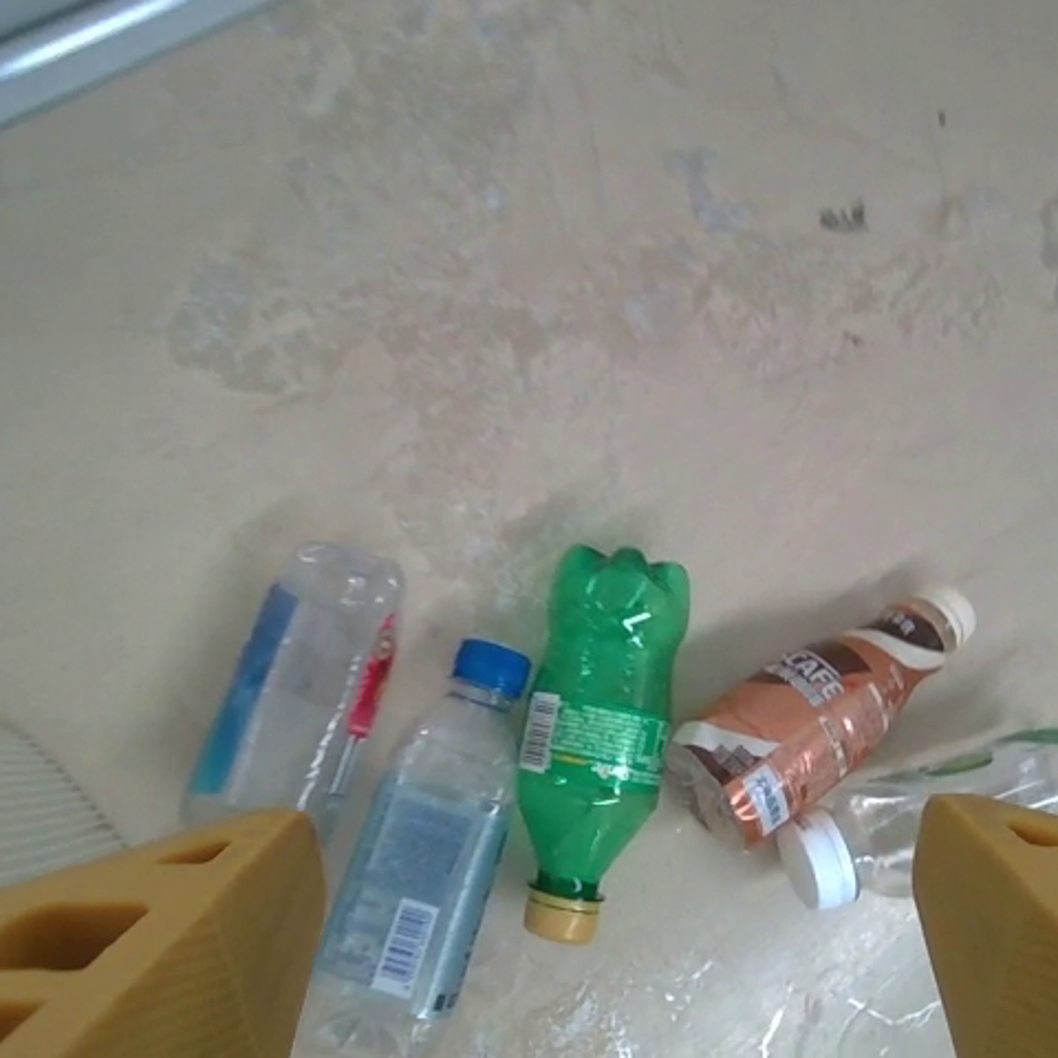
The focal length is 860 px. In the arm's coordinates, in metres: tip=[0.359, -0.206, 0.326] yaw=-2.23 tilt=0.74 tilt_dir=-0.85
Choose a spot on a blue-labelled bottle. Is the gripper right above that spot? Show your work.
Blue-labelled bottle: at (296, 715)
Going straight down, the gripper lands at: (499, 778)
Error right in the image ≈ -0.080 m
Error up in the image ≈ 0.023 m
Image right, in the arm's axes = (cos(yaw), sin(yaw)) = (cos(-2.23), sin(-2.23)) = (-0.612, -0.790)
Image up, in the arm's axes = (-sin(yaw), cos(yaw)) = (0.790, -0.612)
Move = error right * image right + error up * image up = -0.080 * (-0.612, -0.790) + 0.023 * (0.790, -0.612) = (0.067, 0.049) m
Goal = tip + move = (0.359, -0.206) + (0.067, 0.049) = (0.426, -0.157) m
Length of the move = sqrt(0.067^2 + 0.049^2) = 0.083 m
Lined up (within 0.02 m)? 0.083 >= 0.02, so no
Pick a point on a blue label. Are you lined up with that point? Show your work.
Blue label: at (272, 622)
Going straight down, the gripper lands at: (499, 778)
Error right in the image ≈ -0.093 m
Error up in the image ≈ 0.060 m
Image right, in the arm's axes = (cos(yaw), sin(yaw)) = (cos(-2.23), sin(-2.23)) = (-0.612, -0.790)
Image up, in the arm's axes = (-sin(yaw), cos(yaw)) = (0.790, -0.612)
Move = error right * image right + error up * image up = -0.093 * (-0.612, -0.790) + 0.060 * (0.790, -0.612) = (0.104, 0.037) m
Goal = tip + move = (0.359, -0.206) + (0.104, 0.037) = (0.463, -0.169) m
Length of the move = sqrt(0.104^2 + 0.037^2) = 0.110 m
Lined up (within 0.02 m)? 0.110 >= 0.02, so no
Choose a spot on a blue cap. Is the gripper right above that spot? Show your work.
Blue cap: at (492, 666)
Going straight down, the gripper lands at: (499, 778)
Error right in the image ≈ -0.004 m
Error up in the image ≈ 0.045 m
Image right, in the arm's axes = (cos(yaw), sin(yaw)) = (cos(-2.23), sin(-2.23)) = (-0.612, -0.790)
Image up, in the arm's axes = (-sin(yaw), cos(yaw)) = (0.790, -0.612)
Move = error right * image right + error up * image up = -0.004 * (-0.612, -0.790) + 0.045 * (0.790, -0.612) = (0.038, -0.024) m
Goal = tip + move = (0.359, -0.206) + (0.038, -0.024) = (0.397, -0.230) m
Length of the move = sqrt(0.038^2 + (-0.024)^2) = 0.045 m
Lined up (within 0.02 m)? 0.045 >= 0.02, so no
